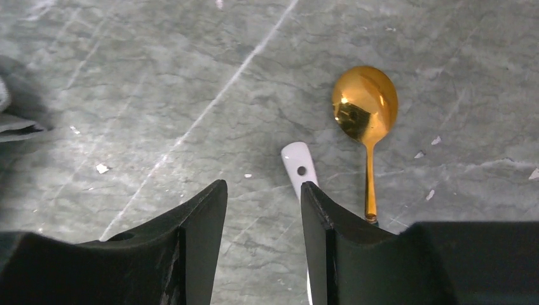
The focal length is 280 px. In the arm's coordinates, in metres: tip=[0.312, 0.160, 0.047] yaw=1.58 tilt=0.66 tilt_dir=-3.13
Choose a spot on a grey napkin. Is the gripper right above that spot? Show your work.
Grey napkin: at (19, 129)
Spot straight below the gripper: (266, 166)
Error right in the image ≈ -0.155 m
Error up in the image ≈ 0.027 m
Image right, in the arm's axes = (cos(yaw), sin(yaw)) = (cos(1.58), sin(1.58)) = (-0.009, 1.000)
Image up, in the arm's axes = (-sin(yaw), cos(yaw)) = (-1.000, -0.009)
Move = error right × image right + error up × image up = -0.155 × (-0.009, 1.000) + 0.027 × (-1.000, -0.009) = (-0.026, -0.155) m
Target = tip + move = (0.312, 0.160) + (-0.026, -0.155) = (0.286, 0.005) m
Distance to move = √((-0.026)² + (-0.155)²) = 0.157 m
Lined up (within 0.02 m)? 0.157 ≥ 0.02, so no
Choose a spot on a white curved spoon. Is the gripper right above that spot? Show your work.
White curved spoon: at (296, 157)
Spot straight below the gripper: (266, 166)
Error right in the image ≈ 0.019 m
Error up in the image ≈ 0.008 m
Image right, in the arm's axes = (cos(yaw), sin(yaw)) = (cos(1.58), sin(1.58)) = (-0.009, 1.000)
Image up, in the arm's axes = (-sin(yaw), cos(yaw)) = (-1.000, -0.009)
Move = error right × image right + error up × image up = 0.019 × (-0.009, 1.000) + 0.008 × (-1.000, -0.009) = (-0.008, 0.019) m
Target = tip + move = (0.312, 0.160) + (-0.008, 0.019) = (0.304, 0.179) m
Distance to move = √((-0.008)² + 0.019²) = 0.021 m
Lined up (within 0.02 m)? 0.021 ≥ 0.02, so no
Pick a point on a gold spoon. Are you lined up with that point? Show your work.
Gold spoon: at (365, 101)
Spot straight below the gripper: (266, 166)
Error right in the image ≈ 0.061 m
Error up in the image ≈ 0.043 m
Image right, in the arm's axes = (cos(yaw), sin(yaw)) = (cos(1.58), sin(1.58)) = (-0.009, 1.000)
Image up, in the arm's axes = (-sin(yaw), cos(yaw)) = (-1.000, -0.009)
Move = error right × image right + error up × image up = 0.061 × (-0.009, 1.000) + 0.043 × (-1.000, -0.009) = (-0.044, 0.061) m
Target = tip + move = (0.312, 0.160) + (-0.044, 0.061) = (0.268, 0.221) m
Distance to move = √((-0.044)² + 0.061²) = 0.075 m
Lined up (within 0.02 m)? 0.075 ≥ 0.02, so no
